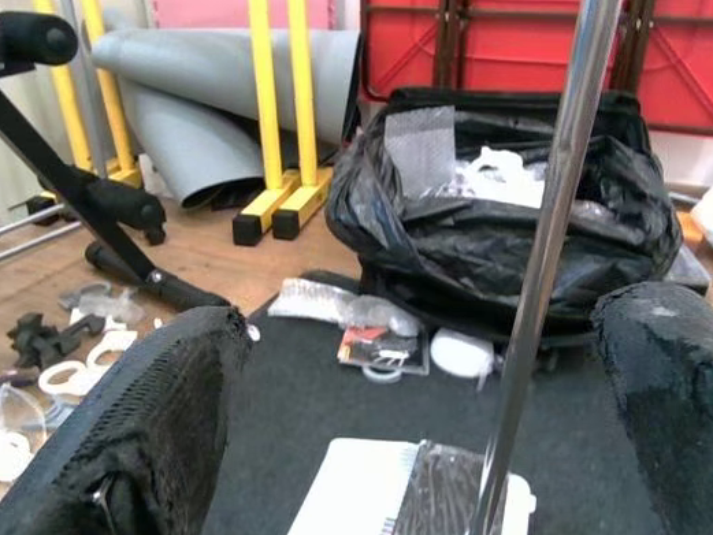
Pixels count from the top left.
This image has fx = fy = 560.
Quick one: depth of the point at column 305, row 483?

Approximately 666 mm

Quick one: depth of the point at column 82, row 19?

Approximately 1310 mm

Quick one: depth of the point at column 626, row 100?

Approximately 955 mm

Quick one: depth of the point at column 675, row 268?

Approximately 992 mm

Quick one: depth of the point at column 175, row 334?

Approximately 84 mm

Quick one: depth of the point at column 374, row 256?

Approximately 823 mm

